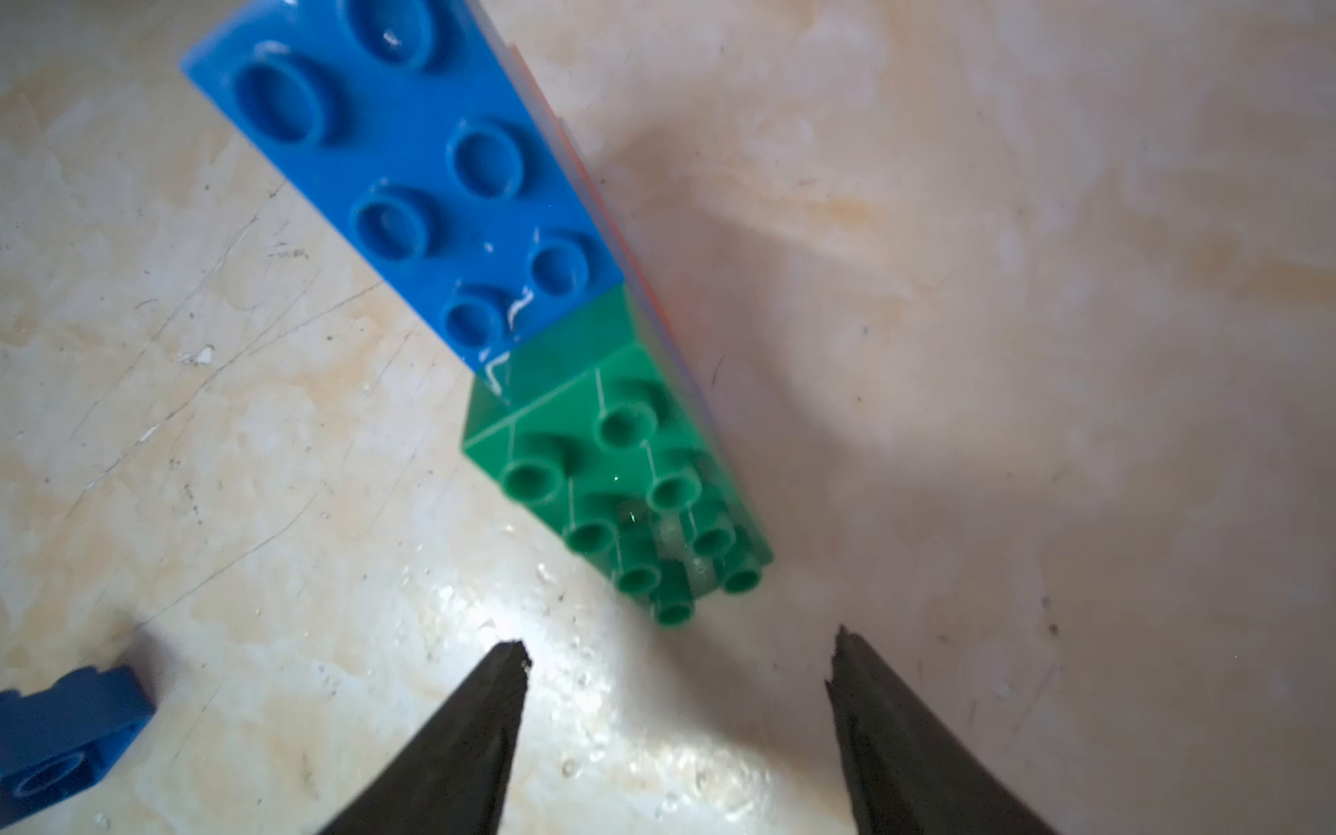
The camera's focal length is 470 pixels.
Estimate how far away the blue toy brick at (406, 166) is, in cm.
6.1
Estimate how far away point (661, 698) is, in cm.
11.9
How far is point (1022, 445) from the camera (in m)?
0.109
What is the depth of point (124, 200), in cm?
17.6
